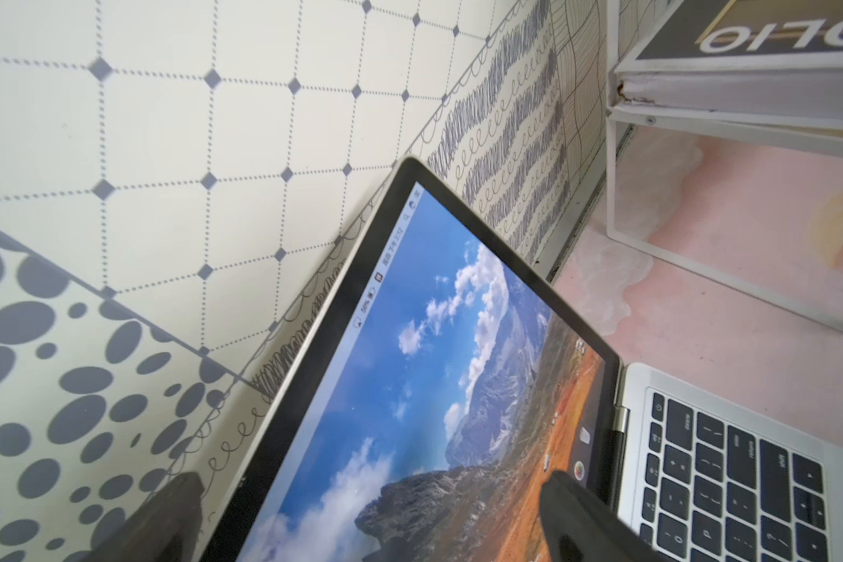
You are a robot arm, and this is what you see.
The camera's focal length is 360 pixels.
| the laptop lid horizontal side vs hand | Right |
| jaw tips to the laptop lid forward along the approach axis | 7 cm |
